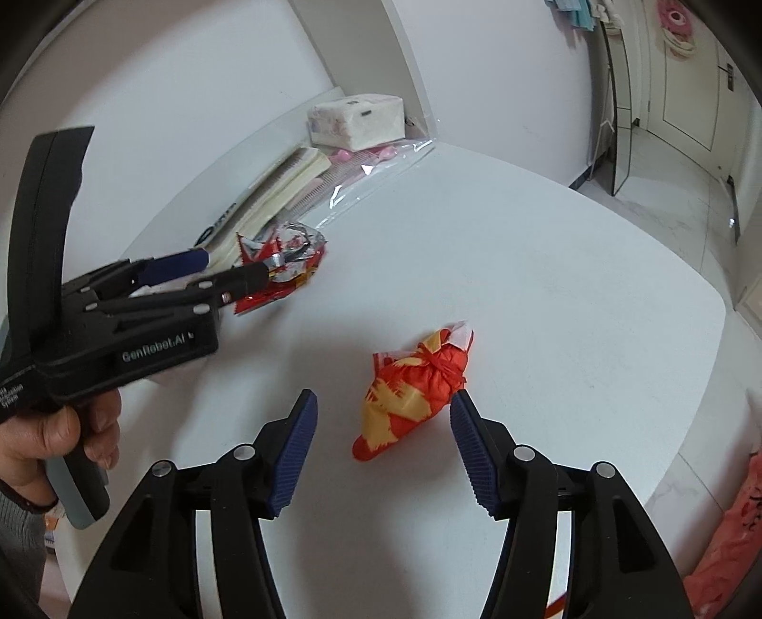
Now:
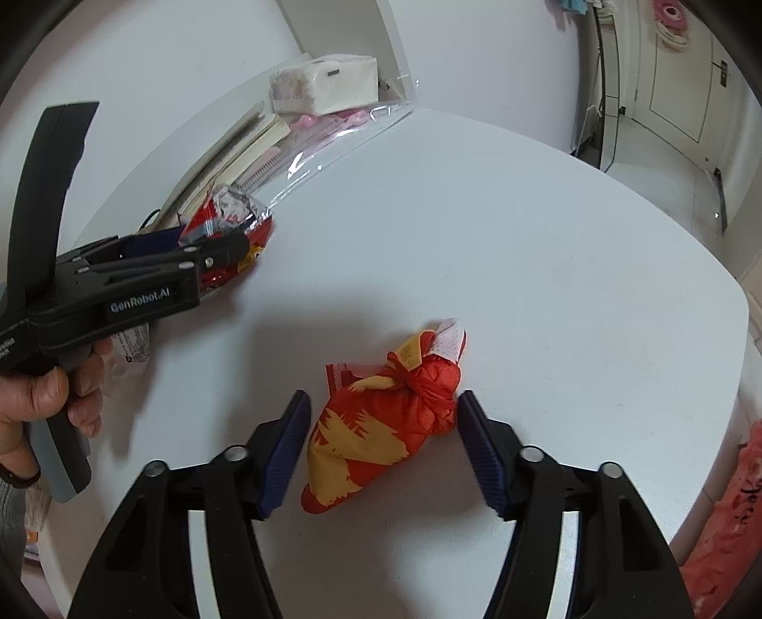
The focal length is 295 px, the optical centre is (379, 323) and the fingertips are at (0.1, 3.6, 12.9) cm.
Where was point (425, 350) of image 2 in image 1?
[443, 341]
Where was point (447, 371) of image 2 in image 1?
[459, 355]
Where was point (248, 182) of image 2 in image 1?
[295, 208]
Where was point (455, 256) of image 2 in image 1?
[469, 275]
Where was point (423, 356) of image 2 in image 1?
[442, 344]
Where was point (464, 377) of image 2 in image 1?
[469, 362]
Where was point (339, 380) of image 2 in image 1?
[382, 363]
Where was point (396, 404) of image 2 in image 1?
[424, 376]
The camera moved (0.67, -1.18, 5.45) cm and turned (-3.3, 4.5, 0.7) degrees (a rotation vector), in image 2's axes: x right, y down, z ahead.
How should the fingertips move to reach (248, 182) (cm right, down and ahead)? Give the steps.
Match in image 1: (295, 208)
Lens distortion: too large to triangulate
Depth: about 26.3 cm
Right of the camera: about -13.7 cm
Down from the camera: about -14.8 cm
From the fingertips = (right, down, depth) - fingertips = (-13.7, -14.8, 26.3) - (0.1, 3.6, 12.9) = (-13.8, -18.4, 13.4) cm
Between the fingers? no
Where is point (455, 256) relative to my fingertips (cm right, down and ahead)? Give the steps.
Match in image 1: (469, 275)
Lens distortion: too large to triangulate
Depth: about 16.5 cm
Right of the camera: about 4.4 cm
Down from the camera: about -3.9 cm
From the fingertips = (right, down, depth) - fingertips = (4.4, -3.9, 16.5) - (0.1, 3.6, 12.9) = (4.3, -7.5, 3.6) cm
Between the fingers? no
